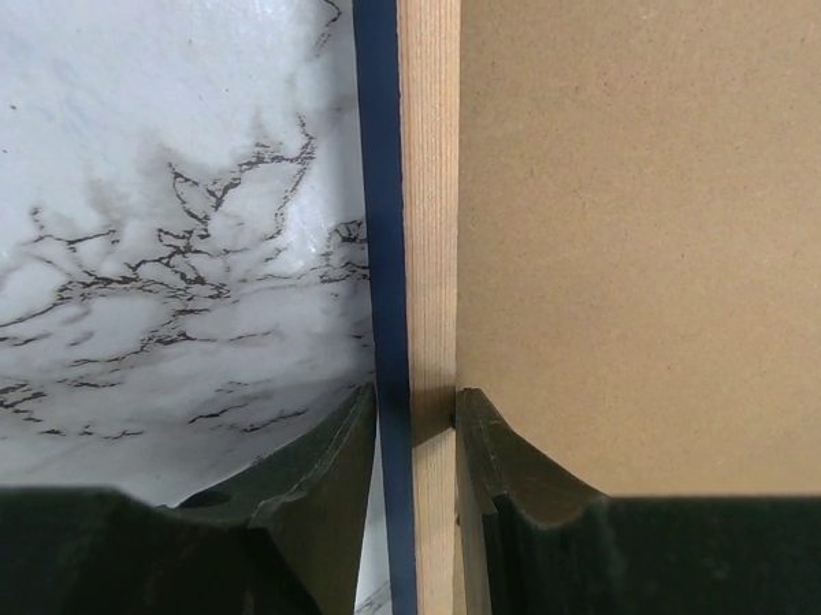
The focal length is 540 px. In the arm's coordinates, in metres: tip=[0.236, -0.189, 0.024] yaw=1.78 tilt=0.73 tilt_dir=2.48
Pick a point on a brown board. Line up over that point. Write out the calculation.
Brown board: pixel (667, 156)
Where the gripper would land: (418, 401)
Gap right in the picture ≈ 0.085 m
Gap up in the picture ≈ 0.061 m
Picture right, in the arm's axes = (cos(yaw), sin(yaw)) = (cos(1.78), sin(1.78)) = (-0.208, 0.978)
Picture up, in the arm's axes = (-sin(yaw), cos(yaw)) = (-0.978, -0.208)
Move = gap right * picture right + gap up * picture up = 0.085 * (-0.208, 0.978) + 0.061 * (-0.978, -0.208) = (-0.077, 0.070) m
Goal = tip + move = (0.236, -0.189) + (-0.077, 0.070) = (0.159, -0.119) m
Length of the move = sqrt((-0.077)^2 + 0.070^2) = 0.104 m
Lined up to begin with (within 0.02 m)? 0.104 >= 0.02, so no
